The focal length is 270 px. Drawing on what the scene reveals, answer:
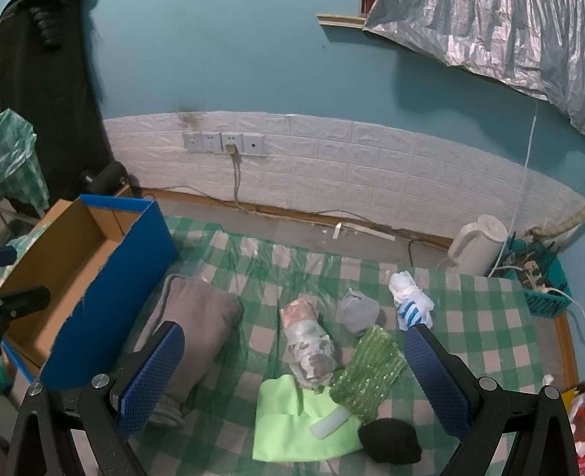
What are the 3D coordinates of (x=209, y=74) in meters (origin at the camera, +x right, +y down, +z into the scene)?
(-0.274, -0.546, 0.742)

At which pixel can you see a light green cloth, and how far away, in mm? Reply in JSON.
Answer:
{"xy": [296, 430], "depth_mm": 242}

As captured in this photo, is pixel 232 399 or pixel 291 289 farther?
pixel 291 289

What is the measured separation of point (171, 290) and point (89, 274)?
0.783 feet

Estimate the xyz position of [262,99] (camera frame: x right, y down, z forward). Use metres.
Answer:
(-0.096, -0.442, 0.773)

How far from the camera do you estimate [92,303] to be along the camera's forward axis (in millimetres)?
243

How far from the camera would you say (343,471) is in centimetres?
20.7

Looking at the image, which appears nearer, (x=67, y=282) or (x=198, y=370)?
(x=198, y=370)

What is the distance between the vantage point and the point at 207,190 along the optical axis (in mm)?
1095

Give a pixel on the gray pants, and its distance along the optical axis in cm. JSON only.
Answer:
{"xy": [192, 317], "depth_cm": 29.8}

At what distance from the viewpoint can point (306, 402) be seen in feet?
0.90

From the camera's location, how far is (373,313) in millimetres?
315

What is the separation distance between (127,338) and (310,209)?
0.82 m

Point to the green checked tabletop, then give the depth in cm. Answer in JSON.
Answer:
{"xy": [478, 317], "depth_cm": 33.9}

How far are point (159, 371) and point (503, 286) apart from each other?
505mm

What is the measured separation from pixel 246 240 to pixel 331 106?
537 millimetres

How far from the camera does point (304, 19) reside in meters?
0.56

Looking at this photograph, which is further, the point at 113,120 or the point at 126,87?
the point at 113,120

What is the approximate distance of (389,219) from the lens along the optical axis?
0.95m

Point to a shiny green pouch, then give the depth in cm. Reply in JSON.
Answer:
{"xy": [367, 373], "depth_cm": 27.7}

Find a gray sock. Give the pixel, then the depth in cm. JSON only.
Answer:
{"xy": [359, 310], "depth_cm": 31.7}

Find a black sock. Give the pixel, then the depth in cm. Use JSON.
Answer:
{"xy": [391, 441], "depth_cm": 20.1}

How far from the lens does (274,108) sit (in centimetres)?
78.5
